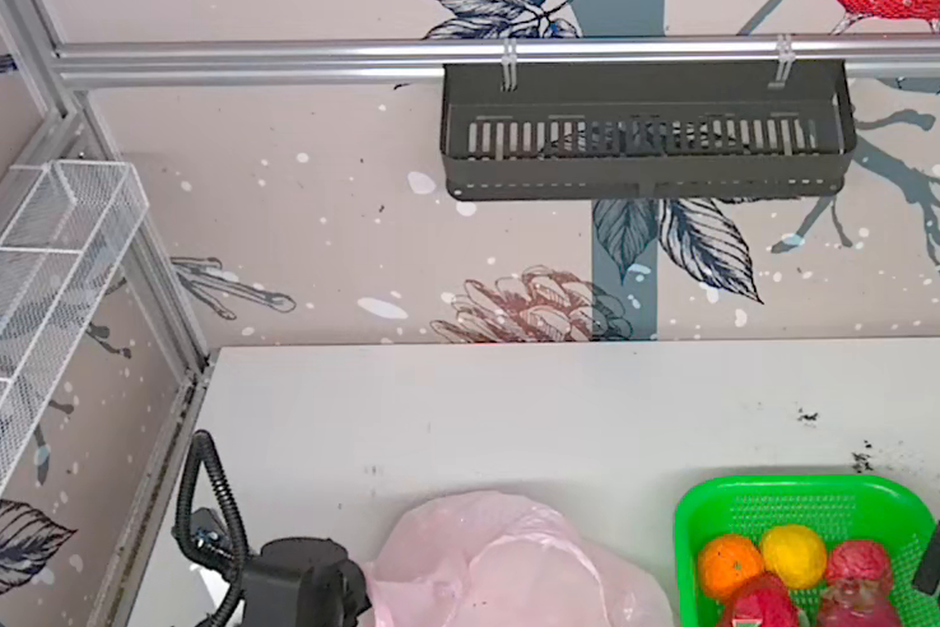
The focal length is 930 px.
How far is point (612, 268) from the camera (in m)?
1.212
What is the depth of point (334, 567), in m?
0.615
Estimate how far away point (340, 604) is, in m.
0.633
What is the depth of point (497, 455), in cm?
113.6
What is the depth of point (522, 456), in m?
1.136
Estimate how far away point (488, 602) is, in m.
0.997
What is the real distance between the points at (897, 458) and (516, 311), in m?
0.528
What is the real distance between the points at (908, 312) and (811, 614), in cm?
51.3
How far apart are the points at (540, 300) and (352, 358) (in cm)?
26.8
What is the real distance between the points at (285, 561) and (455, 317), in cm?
70.8
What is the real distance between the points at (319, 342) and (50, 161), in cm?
40.5
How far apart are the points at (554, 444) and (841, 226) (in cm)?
45.3
